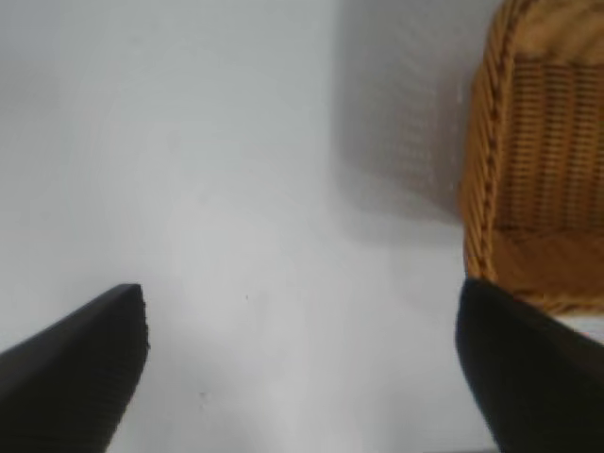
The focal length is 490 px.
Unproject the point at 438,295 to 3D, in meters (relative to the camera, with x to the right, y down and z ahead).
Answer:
(0.101, 0.064, 0.376)

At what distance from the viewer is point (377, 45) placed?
339 mm

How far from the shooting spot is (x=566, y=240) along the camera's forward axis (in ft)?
1.15

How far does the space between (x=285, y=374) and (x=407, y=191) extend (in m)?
0.17

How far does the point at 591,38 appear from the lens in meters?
0.33

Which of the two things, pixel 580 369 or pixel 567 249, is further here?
pixel 567 249

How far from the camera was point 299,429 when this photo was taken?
0.38 metres

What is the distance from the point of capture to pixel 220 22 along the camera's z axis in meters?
0.33

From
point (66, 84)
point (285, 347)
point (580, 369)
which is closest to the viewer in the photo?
point (580, 369)

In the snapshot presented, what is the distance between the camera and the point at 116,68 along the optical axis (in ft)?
1.06

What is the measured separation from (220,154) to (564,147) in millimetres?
240

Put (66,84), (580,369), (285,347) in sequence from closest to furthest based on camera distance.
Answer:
1. (580,369)
2. (66,84)
3. (285,347)

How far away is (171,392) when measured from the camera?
36.6cm

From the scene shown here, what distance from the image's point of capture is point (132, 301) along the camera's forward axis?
4.47 inches

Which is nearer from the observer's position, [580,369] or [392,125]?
[580,369]

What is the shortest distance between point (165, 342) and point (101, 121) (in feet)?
0.53

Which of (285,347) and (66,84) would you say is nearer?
(66,84)

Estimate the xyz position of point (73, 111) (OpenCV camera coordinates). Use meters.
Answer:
(-0.155, -0.067, 0.325)

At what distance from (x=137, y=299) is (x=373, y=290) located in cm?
27.1

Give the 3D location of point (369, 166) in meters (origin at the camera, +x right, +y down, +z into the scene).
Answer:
(0.045, -0.034, 0.353)

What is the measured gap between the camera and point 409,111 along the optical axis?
1.145 feet

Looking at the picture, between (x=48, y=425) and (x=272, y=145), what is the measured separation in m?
0.28

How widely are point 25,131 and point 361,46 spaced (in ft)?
0.76
